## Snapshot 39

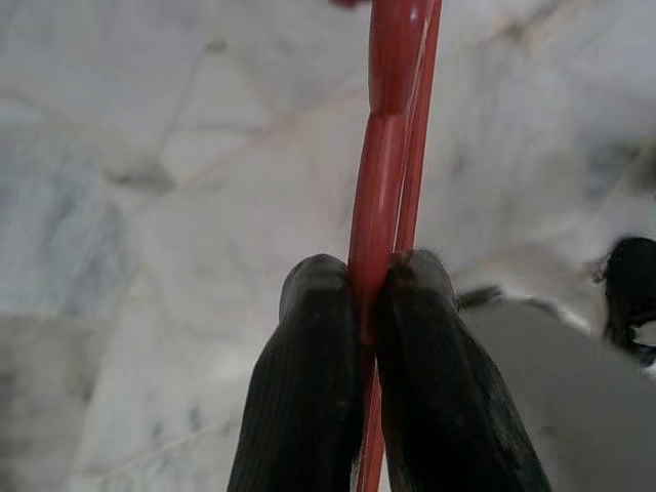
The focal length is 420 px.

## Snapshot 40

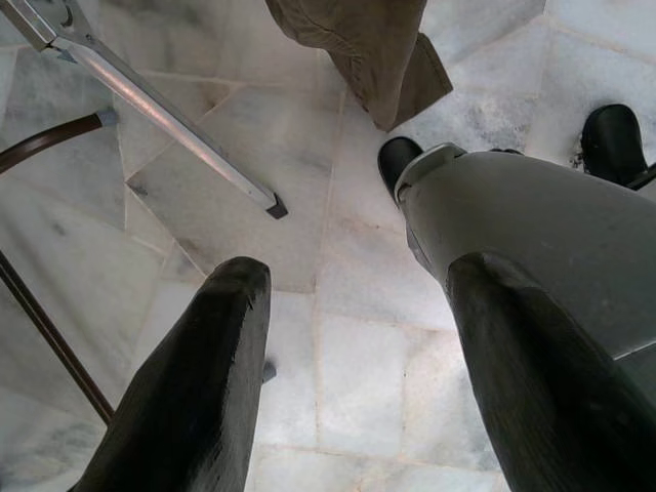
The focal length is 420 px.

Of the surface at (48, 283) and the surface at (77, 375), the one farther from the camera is the surface at (48, 283).
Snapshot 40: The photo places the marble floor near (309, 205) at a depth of 63.2 cm.
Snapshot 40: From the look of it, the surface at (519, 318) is 7.0 cm from the camera.
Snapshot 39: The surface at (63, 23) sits 81.6 cm from the camera.
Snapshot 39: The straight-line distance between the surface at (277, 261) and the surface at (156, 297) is 21.5 cm.
